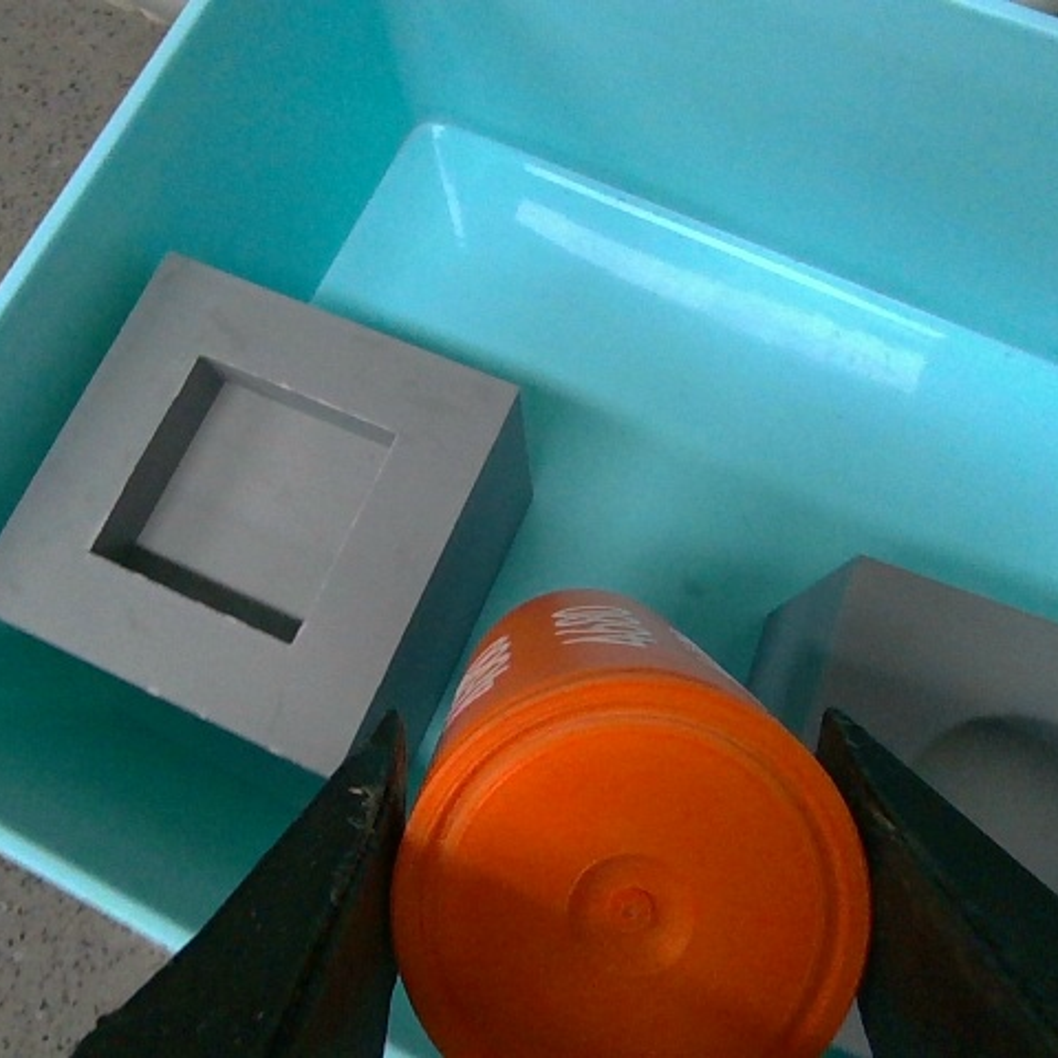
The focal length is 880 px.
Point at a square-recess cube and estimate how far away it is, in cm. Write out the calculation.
Position in the image: (263, 527)
Edges: (177, 702), (357, 327)
Span in pixels = sqrt((357 - 177)^2 + (702 - 327)^2) = 416 px
True span ≈ 8.8 cm
Distance = focal length * true span / span in pixels = 880 * 8.8 / 416 = 18.6 cm
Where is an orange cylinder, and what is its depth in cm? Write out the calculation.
Position in the image: (631, 876)
Edges: (408, 824), (851, 824)
Span in pixels = 851 - 408 = 443 px
True span ≈ 4.1 cm
Distance = focal length * true span / span in pixels = 880 * 4.1 / 443 = 8.1 cm
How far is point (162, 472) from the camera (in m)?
0.20
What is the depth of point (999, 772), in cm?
17.4
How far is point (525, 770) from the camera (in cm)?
8.0
